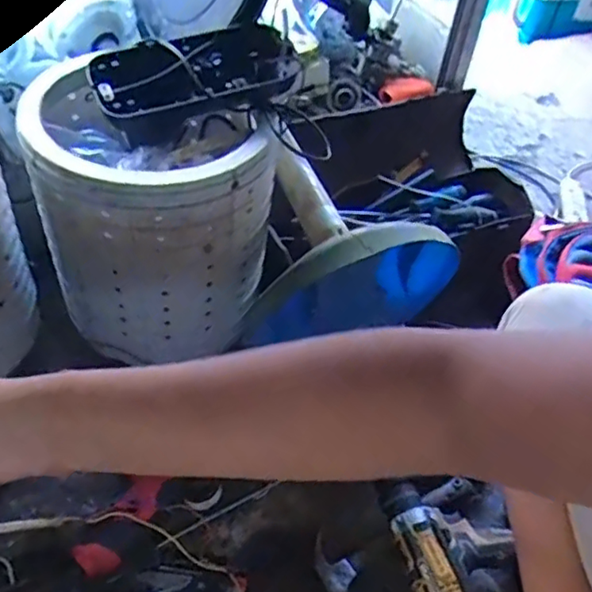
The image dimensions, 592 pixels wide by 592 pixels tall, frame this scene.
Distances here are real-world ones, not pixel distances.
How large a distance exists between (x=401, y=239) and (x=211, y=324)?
273mm

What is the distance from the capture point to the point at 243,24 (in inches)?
28.37

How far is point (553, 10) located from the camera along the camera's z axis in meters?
1.730

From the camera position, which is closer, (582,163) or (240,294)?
(240,294)

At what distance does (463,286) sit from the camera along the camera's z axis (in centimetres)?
100.3

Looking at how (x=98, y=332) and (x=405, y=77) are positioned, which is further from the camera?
(x=405, y=77)

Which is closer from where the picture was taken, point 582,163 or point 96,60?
point 96,60

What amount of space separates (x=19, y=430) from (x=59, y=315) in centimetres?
63.2

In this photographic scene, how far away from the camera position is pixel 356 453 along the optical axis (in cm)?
32.9

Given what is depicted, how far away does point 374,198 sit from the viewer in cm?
104.3

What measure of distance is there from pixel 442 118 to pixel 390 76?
13.6 cm

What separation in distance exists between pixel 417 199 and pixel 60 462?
760mm

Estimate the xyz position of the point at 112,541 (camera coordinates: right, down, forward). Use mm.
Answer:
(-207, 276, 679)

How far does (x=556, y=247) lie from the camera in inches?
32.50

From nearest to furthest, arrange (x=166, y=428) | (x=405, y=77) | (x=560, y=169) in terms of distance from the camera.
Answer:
(x=166, y=428) → (x=405, y=77) → (x=560, y=169)

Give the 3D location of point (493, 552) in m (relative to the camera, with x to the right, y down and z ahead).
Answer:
(0.221, 0.287, 0.676)

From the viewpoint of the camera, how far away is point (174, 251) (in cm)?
65.7

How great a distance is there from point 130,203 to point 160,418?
34.9 centimetres

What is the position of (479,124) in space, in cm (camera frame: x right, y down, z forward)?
(42.6, -39.8, 140.1)

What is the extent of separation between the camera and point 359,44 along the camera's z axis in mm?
1054

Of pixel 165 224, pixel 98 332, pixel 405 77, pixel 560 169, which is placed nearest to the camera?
pixel 165 224

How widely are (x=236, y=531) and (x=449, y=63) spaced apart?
2.597ft

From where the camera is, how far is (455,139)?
1.112 m
